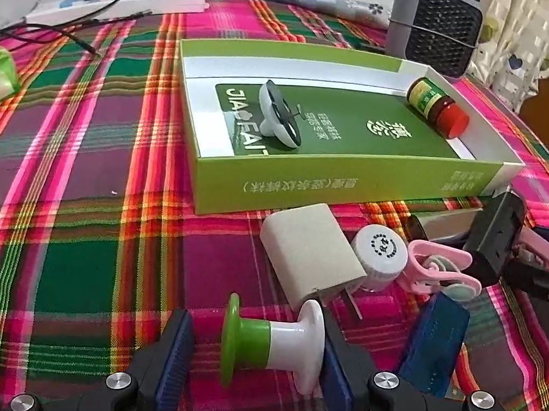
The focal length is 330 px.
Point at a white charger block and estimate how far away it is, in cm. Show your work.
Pixel: (311, 254)
Edges: (291, 209), (332, 298)
Span in pixels = sqrt((332 - 291)^2 + (298 - 209)^2) = 98 px
Actual span ≈ 4.1 cm
Depth = focal length * actual span / span in pixels = 330 * 4.1 / 98 = 13.8 cm
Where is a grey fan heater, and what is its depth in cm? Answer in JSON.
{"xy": [437, 18], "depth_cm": 26.2}
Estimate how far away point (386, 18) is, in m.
0.418
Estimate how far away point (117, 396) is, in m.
0.070
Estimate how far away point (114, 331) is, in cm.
12.0
